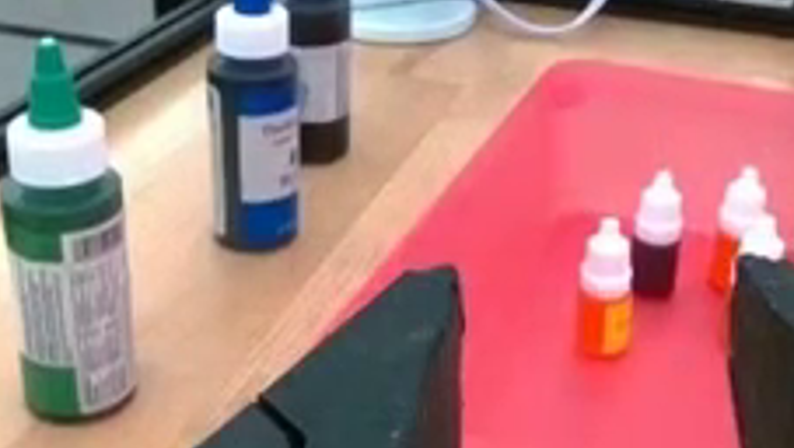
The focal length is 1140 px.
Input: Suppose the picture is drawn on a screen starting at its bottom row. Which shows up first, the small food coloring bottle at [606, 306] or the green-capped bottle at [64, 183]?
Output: the small food coloring bottle
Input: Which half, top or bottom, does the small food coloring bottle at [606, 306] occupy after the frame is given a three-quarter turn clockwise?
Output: top
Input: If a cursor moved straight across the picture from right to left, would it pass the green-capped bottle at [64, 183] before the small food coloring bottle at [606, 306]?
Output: no
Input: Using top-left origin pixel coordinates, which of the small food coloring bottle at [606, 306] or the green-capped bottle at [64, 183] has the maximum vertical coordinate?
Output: the small food coloring bottle
